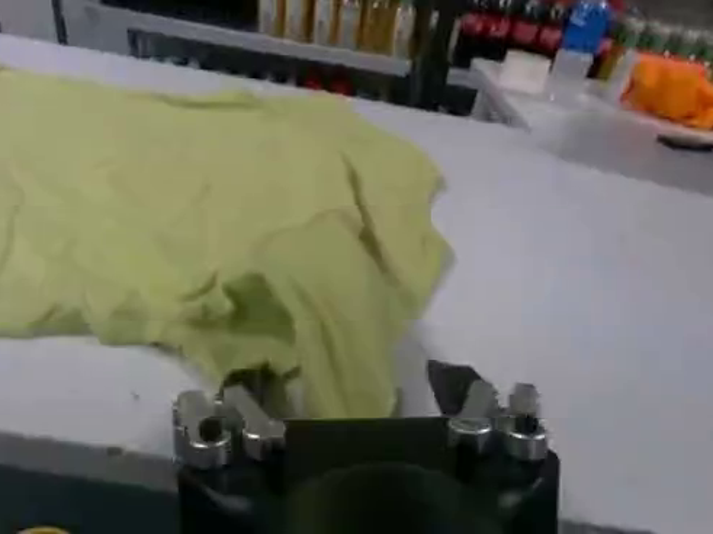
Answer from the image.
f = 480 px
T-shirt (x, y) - (161, 203)
